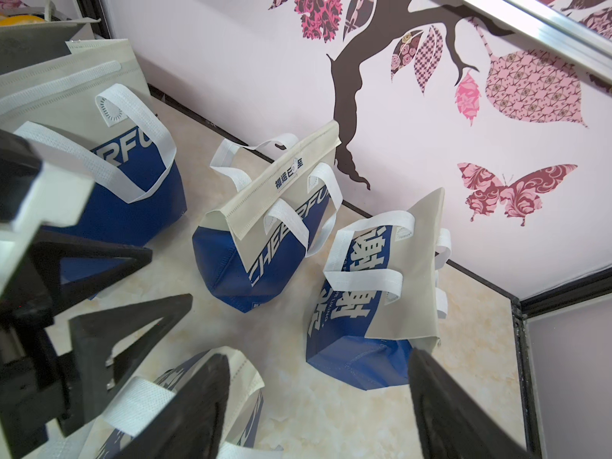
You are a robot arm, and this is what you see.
Depth-wise, the spot at (x=333, y=378) or the spot at (x=212, y=37): which comes first?
Answer:
the spot at (x=333, y=378)
Roughly how far is the spot at (x=333, y=378) from the spot at (x=399, y=258) in the actual scene? I need it in inches.
Answer:
9.2 inches
distance from the spot at (x=93, y=243) to the spot at (x=244, y=104)? I need it in inches.
Answer:
19.4 inches
